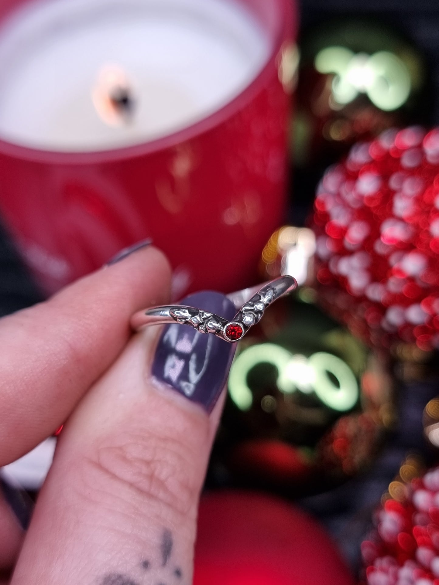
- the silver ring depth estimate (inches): 4.2
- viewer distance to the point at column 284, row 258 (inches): 5.9
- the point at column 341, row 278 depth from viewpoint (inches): 5.4
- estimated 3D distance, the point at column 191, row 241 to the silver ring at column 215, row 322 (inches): 1.4
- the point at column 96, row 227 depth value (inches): 5.3
